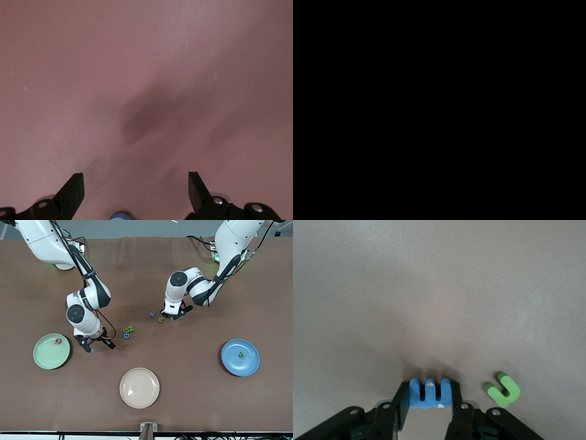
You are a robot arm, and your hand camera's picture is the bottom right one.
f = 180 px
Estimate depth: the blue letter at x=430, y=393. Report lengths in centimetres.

About 14.2 centimetres.

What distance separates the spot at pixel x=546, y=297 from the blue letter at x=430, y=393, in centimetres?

About 12.1 centimetres.

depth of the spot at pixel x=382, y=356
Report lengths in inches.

About 5.9 inches.

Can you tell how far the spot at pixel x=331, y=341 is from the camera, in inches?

About 5.8 inches.

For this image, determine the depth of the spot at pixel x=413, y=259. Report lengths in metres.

About 0.136 metres.

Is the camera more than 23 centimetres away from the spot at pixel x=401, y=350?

Nope.

